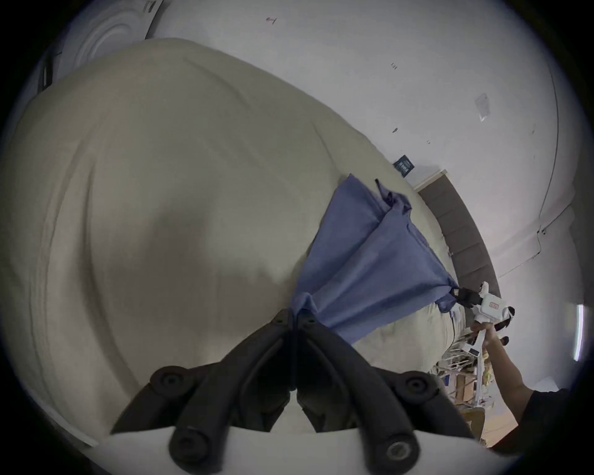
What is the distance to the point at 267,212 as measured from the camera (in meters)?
0.182

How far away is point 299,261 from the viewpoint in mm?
180

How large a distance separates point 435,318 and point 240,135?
0.631 m

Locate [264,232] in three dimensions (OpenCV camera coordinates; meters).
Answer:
(-0.033, -0.006, 0.169)

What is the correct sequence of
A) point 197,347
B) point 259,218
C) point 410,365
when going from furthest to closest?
point 410,365 → point 259,218 → point 197,347

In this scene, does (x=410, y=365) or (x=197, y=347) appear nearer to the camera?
(x=197, y=347)

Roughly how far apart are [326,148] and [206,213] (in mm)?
327

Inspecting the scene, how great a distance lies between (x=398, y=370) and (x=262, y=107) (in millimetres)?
550

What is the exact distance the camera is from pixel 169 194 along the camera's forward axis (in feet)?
0.410

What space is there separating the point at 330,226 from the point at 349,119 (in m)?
0.974

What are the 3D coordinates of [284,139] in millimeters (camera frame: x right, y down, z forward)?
(-23, -171, 274)

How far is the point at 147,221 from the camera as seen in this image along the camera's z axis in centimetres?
10.5

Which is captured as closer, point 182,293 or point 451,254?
point 182,293

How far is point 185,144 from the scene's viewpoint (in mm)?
153

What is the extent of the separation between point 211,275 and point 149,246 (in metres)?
0.054

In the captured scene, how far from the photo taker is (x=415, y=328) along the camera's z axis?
0.914 ft

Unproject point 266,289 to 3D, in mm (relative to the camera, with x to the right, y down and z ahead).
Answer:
(-26, 44, 145)

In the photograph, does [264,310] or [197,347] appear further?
[264,310]

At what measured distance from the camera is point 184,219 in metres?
0.127

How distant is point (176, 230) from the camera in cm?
11.9

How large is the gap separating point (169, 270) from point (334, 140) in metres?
0.488

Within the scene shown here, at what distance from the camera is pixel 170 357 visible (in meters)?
0.078

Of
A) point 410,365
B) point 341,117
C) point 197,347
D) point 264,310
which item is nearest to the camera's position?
point 197,347
